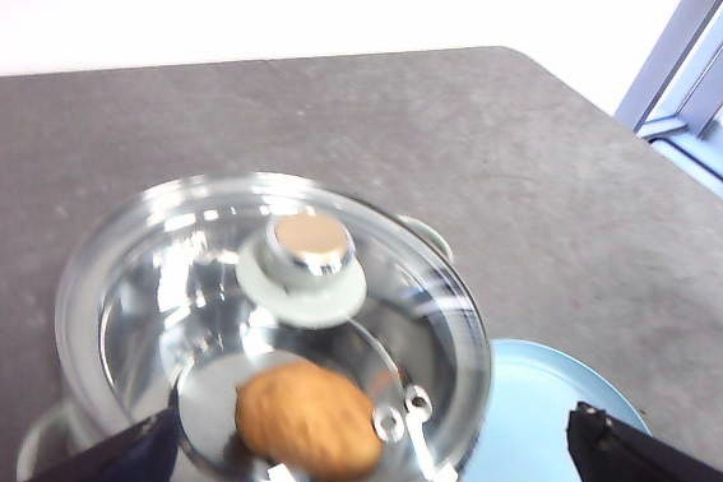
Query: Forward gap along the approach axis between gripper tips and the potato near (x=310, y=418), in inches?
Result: 6.6 inches.
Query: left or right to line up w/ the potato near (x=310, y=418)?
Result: Left.
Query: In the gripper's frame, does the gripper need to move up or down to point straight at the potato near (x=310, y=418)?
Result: Down.
